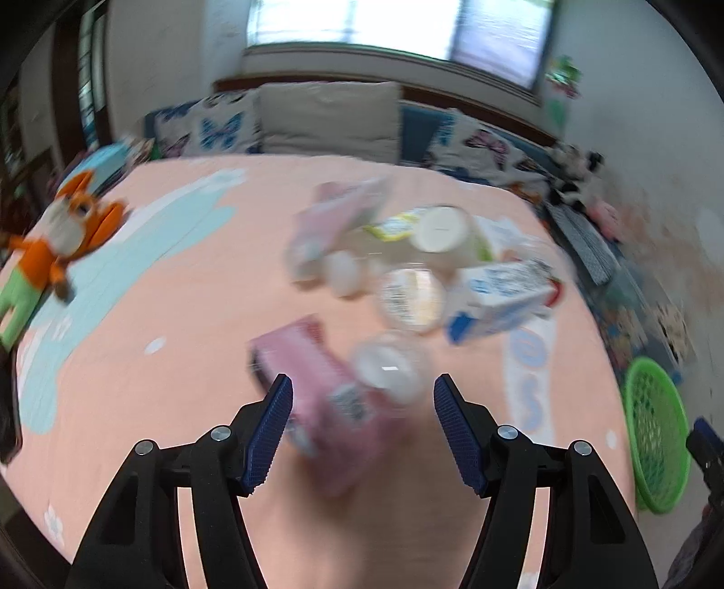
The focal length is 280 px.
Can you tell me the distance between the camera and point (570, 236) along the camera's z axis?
92.9 cm

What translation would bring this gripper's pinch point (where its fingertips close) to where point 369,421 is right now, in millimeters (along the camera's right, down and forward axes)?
(6, 42, 49)

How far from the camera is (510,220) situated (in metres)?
0.440

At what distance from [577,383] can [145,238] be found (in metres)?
0.574

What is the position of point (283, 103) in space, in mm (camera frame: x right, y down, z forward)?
(-316, -835, 878)

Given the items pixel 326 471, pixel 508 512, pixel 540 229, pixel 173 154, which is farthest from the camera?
pixel 173 154

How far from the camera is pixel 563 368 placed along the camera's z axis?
0.245 m

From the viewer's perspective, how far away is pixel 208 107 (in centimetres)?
84.4

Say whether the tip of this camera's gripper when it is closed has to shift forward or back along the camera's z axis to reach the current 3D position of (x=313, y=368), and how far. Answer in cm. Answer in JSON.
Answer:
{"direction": "forward", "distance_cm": 5.4}

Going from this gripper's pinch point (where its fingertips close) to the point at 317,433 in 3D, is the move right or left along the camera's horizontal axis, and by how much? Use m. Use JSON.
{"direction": "left", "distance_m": 0.027}

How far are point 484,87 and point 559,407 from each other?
201.1cm

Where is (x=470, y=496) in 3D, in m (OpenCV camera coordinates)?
(0.081, 0.139, 0.160)

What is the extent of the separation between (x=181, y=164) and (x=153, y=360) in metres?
0.478

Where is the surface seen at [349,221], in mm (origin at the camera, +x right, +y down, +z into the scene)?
(-10, -73, 228)

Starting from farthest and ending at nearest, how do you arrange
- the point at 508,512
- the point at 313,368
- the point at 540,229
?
the point at 540,229
the point at 313,368
the point at 508,512

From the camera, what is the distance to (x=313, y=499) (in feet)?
0.495

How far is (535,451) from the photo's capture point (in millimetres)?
61

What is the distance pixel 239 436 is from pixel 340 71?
1985 millimetres

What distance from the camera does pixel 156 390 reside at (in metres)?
0.178

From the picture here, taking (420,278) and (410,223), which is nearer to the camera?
(420,278)

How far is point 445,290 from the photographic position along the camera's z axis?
23.9cm

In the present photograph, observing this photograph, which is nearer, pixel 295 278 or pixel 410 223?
pixel 295 278

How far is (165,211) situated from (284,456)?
1.298 ft

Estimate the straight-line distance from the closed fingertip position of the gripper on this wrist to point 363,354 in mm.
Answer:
74

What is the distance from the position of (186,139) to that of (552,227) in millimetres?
1734

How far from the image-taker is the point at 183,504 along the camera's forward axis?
0.126 meters

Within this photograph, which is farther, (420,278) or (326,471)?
(420,278)
